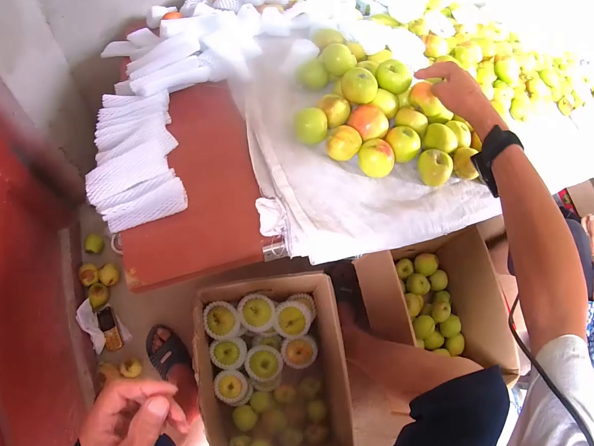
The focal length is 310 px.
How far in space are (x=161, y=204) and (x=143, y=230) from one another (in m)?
0.05

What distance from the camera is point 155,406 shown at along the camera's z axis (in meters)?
0.19

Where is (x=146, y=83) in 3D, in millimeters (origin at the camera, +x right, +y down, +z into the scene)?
(-247, -243, 444)

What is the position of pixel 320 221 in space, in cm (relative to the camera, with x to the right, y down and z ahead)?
(3.3, -0.2, 42.8)

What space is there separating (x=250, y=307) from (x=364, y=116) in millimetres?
437

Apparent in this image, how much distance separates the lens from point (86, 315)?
0.65m

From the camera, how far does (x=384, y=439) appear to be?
2.221 ft

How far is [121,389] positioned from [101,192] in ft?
0.98

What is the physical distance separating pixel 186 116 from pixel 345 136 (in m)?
0.29

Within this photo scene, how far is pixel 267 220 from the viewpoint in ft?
1.39

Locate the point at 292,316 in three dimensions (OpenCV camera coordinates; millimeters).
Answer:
(-9, 197, 641)

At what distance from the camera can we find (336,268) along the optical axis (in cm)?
82.2

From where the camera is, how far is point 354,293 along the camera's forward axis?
2.562ft

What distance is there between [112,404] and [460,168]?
59.9cm

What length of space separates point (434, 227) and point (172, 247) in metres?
0.40

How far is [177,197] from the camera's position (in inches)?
16.61

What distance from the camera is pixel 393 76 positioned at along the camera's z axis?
0.49 m

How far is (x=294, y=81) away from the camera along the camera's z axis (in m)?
0.55
